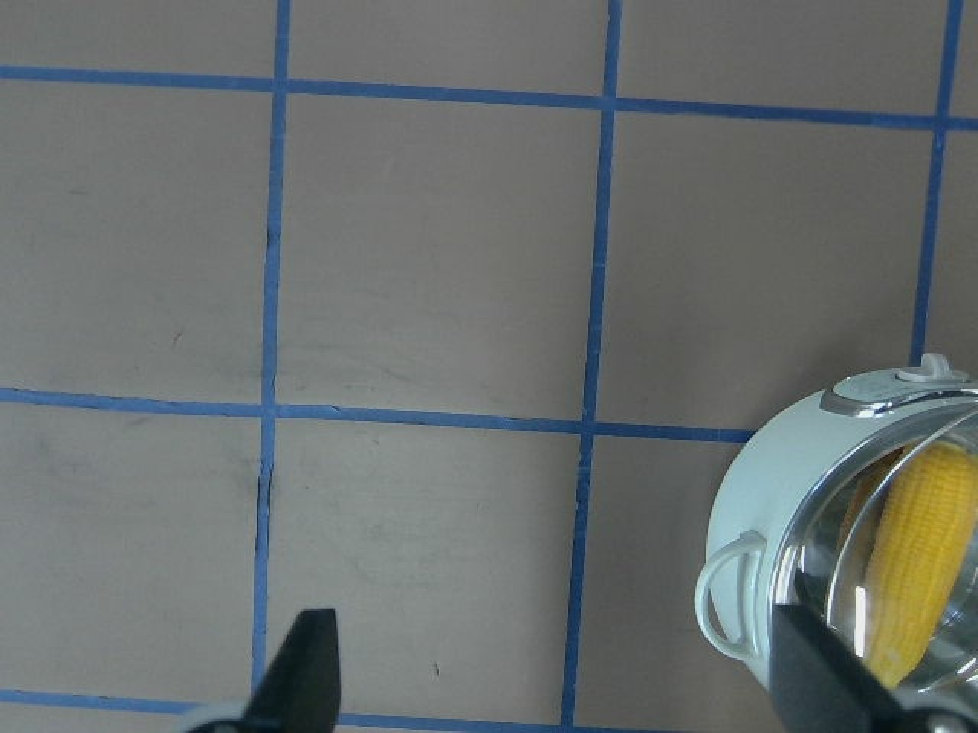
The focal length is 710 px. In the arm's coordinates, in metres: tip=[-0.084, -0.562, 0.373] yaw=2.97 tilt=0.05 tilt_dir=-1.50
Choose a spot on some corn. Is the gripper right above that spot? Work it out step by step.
Corn: at (928, 518)
Spot straight below the gripper: (516, 418)
Error right in the picture ≈ 0.255 m
Error up in the picture ≈ -0.053 m
Picture right, in the arm's axes = (cos(yaw), sin(yaw)) = (cos(2.97), sin(2.97)) = (-0.985, 0.171)
Picture up, in the arm's axes = (-sin(yaw), cos(yaw)) = (-0.171, -0.985)
Move = error right · picture right + error up · picture up = 0.255 · (-0.985, 0.171) + (-0.053) · (-0.171, -0.985) = (-0.242, 0.096) m
New position = tip + move = (-0.084, -0.562) + (-0.242, 0.096) = (-0.326, -0.466) m
Distance to move = √((-0.242)² + 0.096²) = 0.260 m
Lined up (within 0.02 m)? 0.260 ≥ 0.02, so no
